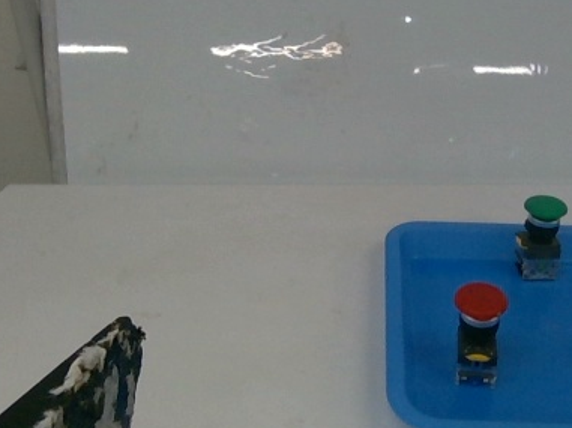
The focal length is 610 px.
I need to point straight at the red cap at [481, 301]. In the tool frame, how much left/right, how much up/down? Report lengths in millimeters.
To line the gripper up with the red cap at [481, 301] in its own frame, it should move 87 mm right and 209 mm down.
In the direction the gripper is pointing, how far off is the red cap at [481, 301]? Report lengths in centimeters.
Estimated 25.3 cm.
